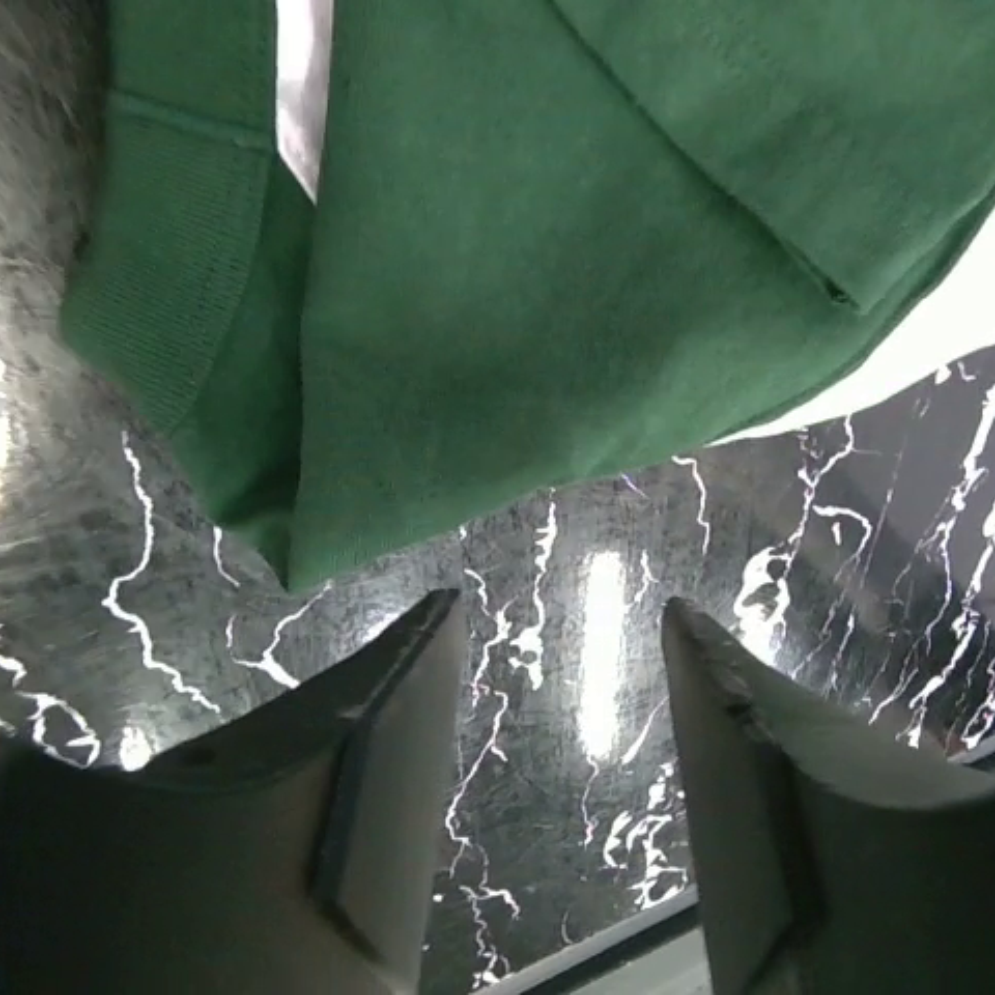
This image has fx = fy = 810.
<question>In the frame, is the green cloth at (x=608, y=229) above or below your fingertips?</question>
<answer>above</answer>
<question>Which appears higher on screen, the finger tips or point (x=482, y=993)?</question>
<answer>the finger tips</answer>
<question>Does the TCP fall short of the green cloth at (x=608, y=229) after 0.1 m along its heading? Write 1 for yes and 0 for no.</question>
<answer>0</answer>
